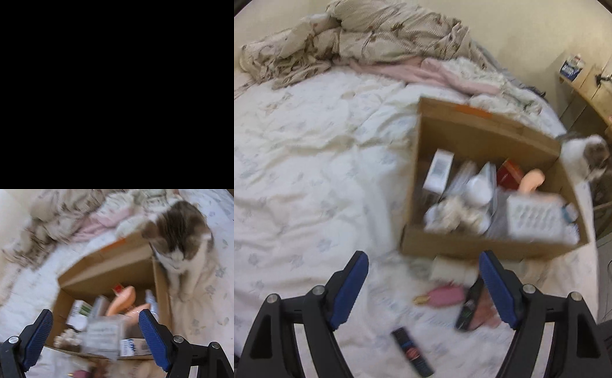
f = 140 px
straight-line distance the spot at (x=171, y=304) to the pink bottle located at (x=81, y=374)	26.9 cm
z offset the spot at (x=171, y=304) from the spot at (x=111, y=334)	6.3 cm
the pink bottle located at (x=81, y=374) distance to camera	28.8 cm
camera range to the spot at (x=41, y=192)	76.0 cm
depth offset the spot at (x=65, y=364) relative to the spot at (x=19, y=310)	-39.8 cm
